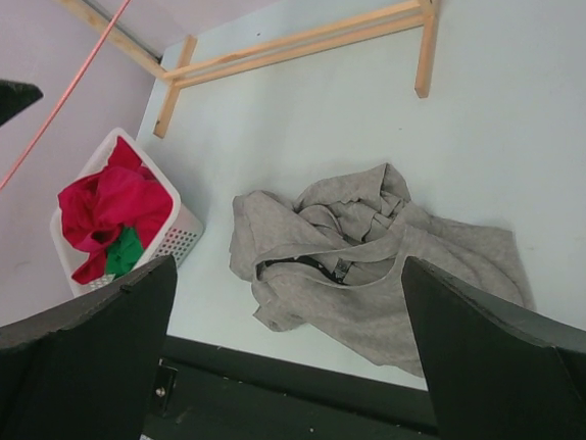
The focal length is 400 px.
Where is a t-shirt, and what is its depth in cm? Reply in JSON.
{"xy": [370, 250], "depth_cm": 47.5}
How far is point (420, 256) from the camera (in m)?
0.447
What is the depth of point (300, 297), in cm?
48.1
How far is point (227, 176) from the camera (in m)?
0.739
